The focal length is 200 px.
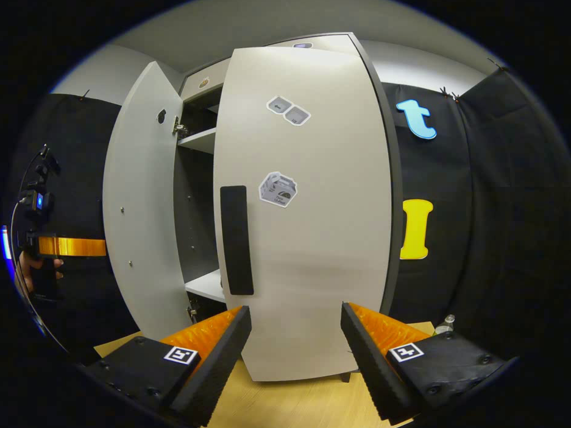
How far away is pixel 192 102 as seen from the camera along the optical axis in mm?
461

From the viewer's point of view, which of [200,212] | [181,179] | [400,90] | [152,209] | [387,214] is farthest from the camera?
[400,90]

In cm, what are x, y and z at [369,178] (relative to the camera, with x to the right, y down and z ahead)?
(11.7, -5.7, 25.0)

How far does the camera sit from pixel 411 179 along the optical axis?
2.232 feet

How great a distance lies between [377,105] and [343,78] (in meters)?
0.081

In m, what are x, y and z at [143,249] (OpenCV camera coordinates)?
(-0.325, 0.088, 0.349)

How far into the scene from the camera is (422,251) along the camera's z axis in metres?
0.673

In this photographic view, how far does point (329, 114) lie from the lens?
252mm

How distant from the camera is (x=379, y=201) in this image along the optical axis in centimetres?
24.9

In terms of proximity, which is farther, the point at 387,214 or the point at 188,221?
the point at 188,221

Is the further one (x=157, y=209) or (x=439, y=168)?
(x=439, y=168)

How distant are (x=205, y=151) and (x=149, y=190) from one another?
26.3 cm

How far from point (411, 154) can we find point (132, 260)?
1.026 m

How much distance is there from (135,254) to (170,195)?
19.8 cm

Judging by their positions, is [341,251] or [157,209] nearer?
[341,251]

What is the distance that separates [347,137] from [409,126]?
69.3 centimetres

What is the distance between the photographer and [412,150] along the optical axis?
26.16 inches

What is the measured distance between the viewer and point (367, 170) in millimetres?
250

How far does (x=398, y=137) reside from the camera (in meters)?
0.683

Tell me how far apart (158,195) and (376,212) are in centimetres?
46.8

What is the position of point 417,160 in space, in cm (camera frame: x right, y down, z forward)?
(56.1, -26.8, 66.1)

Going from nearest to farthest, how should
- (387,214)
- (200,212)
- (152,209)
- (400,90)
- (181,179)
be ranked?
(387,214) < (152,209) < (181,179) < (200,212) < (400,90)

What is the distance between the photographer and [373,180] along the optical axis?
0.249 metres
